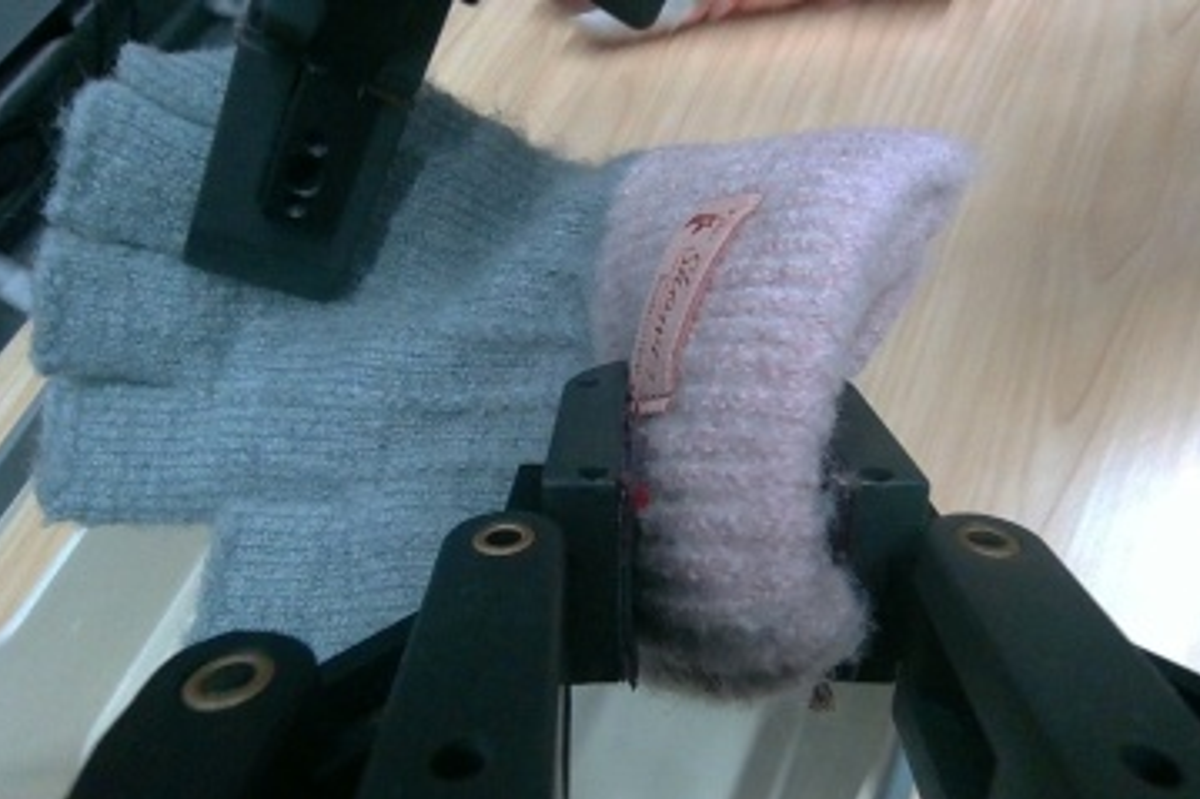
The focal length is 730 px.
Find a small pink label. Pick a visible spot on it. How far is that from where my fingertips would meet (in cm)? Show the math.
Where the fingertips would meet: at (697, 450), depth ≈ 11.4 cm
Small pink label: at (690, 255), depth ≈ 9.8 cm
Forward = object depth - fingertip depth = 9.8 - 11.4 = -1.6 cm
Right of the fingertips ≈ -0.2 cm
Down from the fingertips ≈ -2.7 cm
Straight-line distance = sqrt(forward^2 + right^2 + down^2) = sqrt((-1.6)^2 + (-0.2)^2 + (-2.7)^2) = 3.1 cm
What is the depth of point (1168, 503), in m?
0.221
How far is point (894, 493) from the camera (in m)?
0.075
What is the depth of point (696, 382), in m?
0.089
